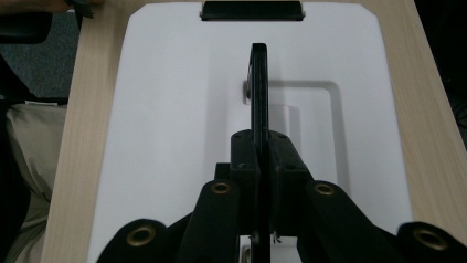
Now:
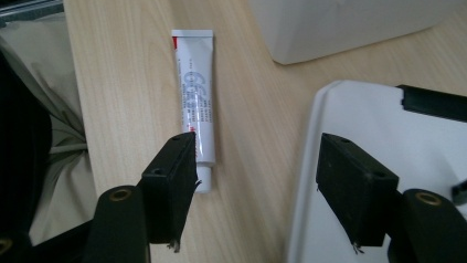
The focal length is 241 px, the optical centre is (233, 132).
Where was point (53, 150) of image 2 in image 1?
[24, 225]
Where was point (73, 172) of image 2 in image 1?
[32, 250]
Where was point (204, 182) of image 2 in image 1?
out of view
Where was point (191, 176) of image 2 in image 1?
on the gripper
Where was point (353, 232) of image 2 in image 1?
on the gripper
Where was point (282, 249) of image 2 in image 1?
out of view
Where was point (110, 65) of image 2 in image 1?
[72, 216]
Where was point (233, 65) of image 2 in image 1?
hidden
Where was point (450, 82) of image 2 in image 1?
out of view
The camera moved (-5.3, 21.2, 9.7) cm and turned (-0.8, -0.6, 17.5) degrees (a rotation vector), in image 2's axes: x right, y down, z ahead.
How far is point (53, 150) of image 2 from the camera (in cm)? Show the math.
Same point in image 1: (24, 225)
Lens distortion: small
Without the rotation = (24, 225) rotated by (0.8, 0.6, -17.5) degrees = (66, 278)
Parallax in y = 278 - 150 = 128 px
Pixels from centre = 278 - 132 = 146 px
Depth = (focal length * move down - pixels from centre * move ahead) / parallax = (241 * 21.2 - 146 * 9.7) / 128 = (5109.2 - 1416.2) / 128 = 3693 / 128 = 28.9 cm
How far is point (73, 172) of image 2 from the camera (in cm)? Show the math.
Same point in image 1: (32, 250)
Lens distortion: small
Without the rotation = (32, 250) rotated by (0.8, 0.6, -17.5) degrees = (81, 299)
Parallax in y = 299 - 172 = 127 px
Pixels from centre = 299 - 132 = 167 px
Depth = (focal length * move down - pixels from centre * move ahead) / parallax = (241 * 21.2 - 167 * 9.7) / 127 = (5109.2 - 1619.9) / 127 = 3489.3 / 127 = 27.5 cm
